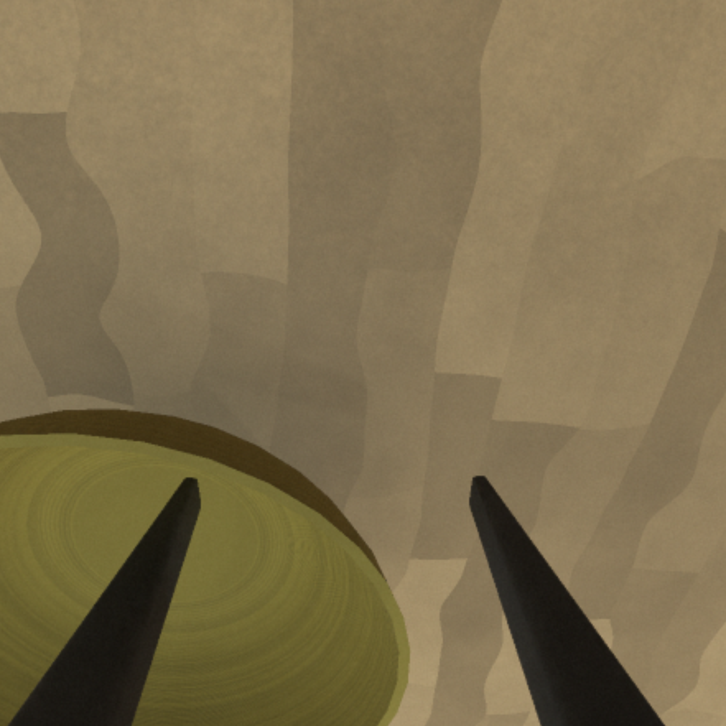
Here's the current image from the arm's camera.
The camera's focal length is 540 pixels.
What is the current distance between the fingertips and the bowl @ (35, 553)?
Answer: Close to 4 inches.
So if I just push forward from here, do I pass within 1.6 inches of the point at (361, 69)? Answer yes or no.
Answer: no
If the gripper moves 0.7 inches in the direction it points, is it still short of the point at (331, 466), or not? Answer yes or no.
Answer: yes
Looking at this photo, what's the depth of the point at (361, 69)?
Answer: Roughly 5 inches from the viewpoint.
